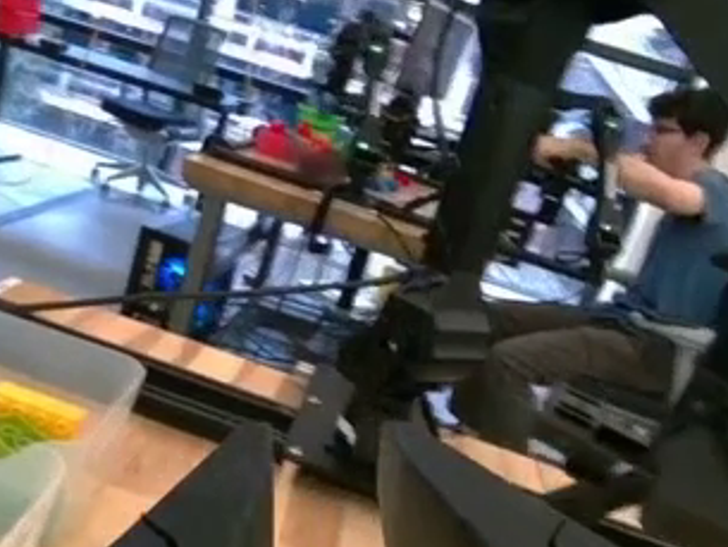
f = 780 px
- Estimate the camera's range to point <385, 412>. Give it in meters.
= 0.61
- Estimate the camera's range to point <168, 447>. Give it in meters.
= 0.58
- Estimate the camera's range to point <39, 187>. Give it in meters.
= 4.11
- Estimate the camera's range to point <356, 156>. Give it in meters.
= 2.00
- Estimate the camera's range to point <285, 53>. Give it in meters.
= 4.19
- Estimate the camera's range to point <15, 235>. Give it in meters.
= 3.32
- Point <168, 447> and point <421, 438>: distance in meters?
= 0.52
